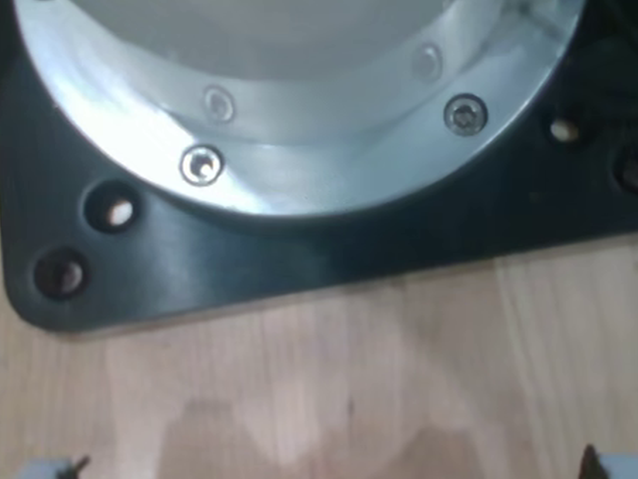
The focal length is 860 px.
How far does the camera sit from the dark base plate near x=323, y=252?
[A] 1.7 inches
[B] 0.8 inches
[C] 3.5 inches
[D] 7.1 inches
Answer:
D
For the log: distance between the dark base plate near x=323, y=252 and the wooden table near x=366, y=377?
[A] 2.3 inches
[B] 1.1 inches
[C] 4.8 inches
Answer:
B
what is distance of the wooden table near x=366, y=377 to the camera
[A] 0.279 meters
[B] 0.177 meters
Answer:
B
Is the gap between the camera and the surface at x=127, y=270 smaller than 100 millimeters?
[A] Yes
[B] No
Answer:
B
